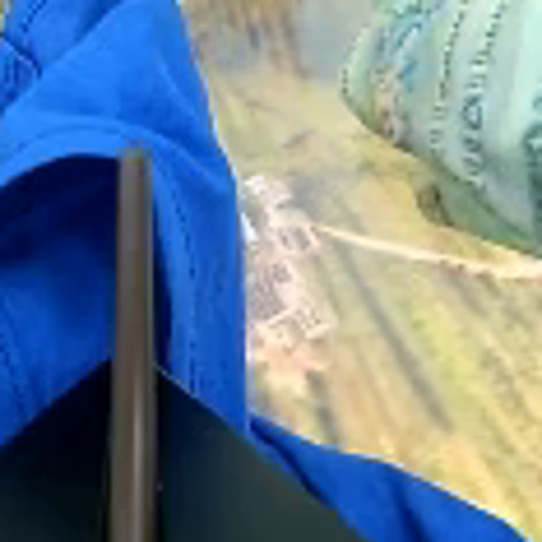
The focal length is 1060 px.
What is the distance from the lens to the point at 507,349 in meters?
0.523

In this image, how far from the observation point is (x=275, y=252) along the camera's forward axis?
0.595m

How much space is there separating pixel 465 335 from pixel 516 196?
0.078 meters

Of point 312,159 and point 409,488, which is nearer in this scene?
point 409,488

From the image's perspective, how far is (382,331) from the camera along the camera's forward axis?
54.4cm

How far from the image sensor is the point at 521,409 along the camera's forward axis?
49.9 cm

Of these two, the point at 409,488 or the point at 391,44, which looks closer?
the point at 409,488

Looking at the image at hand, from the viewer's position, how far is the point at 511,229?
1.852ft

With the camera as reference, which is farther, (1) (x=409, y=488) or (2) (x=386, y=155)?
(2) (x=386, y=155)

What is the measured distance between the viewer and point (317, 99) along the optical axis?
0.677 metres

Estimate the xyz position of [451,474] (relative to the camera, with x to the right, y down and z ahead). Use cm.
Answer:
(7.8, 9.0, 48.4)

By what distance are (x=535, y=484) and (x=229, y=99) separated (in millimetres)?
330

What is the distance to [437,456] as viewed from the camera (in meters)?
0.492

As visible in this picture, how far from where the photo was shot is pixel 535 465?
479 millimetres

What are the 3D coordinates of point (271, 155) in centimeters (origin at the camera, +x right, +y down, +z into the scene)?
(0.0, -7.0, 65.0)

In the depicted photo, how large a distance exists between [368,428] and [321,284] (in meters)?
0.095

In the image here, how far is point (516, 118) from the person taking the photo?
0.547m

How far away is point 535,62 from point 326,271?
0.480 ft

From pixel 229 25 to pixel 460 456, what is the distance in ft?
1.260

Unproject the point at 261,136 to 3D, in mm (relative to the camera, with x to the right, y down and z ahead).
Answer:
(-6, -83, 664)
